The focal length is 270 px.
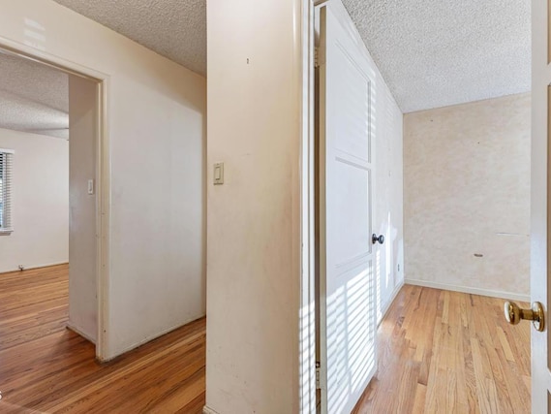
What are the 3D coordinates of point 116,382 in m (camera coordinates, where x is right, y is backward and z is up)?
(-1.03, -1.75, -1.13)

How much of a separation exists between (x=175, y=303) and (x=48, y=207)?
4.20 m

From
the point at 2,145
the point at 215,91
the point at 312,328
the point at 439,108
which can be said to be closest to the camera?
the point at 312,328

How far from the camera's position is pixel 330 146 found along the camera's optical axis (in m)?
1.30

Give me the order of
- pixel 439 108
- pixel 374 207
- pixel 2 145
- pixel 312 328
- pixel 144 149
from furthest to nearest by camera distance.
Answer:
pixel 2 145 > pixel 439 108 > pixel 144 149 > pixel 374 207 > pixel 312 328

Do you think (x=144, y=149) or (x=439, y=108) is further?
(x=439, y=108)

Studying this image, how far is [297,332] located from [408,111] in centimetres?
385

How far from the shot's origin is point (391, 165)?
3332 millimetres

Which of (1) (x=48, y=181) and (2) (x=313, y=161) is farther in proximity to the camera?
(1) (x=48, y=181)

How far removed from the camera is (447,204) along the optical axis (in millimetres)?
3740

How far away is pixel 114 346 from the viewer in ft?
6.62

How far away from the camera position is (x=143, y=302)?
7.39 ft

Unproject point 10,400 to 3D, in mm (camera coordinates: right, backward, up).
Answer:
(-1542, -1560, -1125)

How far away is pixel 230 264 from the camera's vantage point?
1369mm

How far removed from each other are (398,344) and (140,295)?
7.13ft

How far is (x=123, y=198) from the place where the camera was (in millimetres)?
2119

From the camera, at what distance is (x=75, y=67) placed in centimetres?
181

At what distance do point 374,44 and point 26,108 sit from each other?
167 inches

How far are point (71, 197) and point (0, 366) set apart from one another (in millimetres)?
1353

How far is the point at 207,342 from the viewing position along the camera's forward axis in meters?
1.45

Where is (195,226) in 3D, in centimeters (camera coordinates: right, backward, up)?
(-81, -274, -19)

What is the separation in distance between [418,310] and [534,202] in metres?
2.77

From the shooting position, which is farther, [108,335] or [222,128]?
[108,335]
